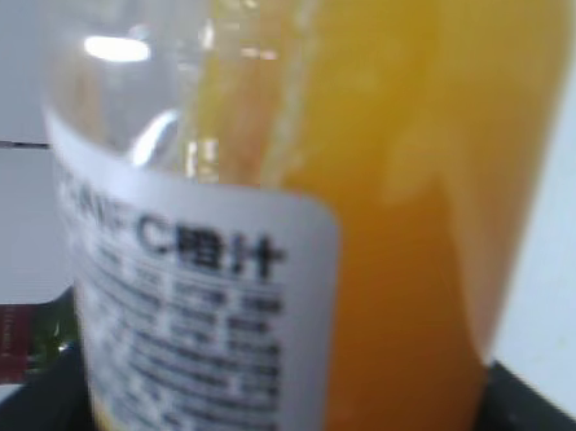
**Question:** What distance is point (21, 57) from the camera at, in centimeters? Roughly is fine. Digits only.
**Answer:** 34

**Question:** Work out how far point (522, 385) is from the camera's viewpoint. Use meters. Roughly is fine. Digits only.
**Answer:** 0.09

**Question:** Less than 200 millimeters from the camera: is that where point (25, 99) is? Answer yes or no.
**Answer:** No.

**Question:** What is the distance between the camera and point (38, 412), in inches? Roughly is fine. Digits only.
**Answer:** 3

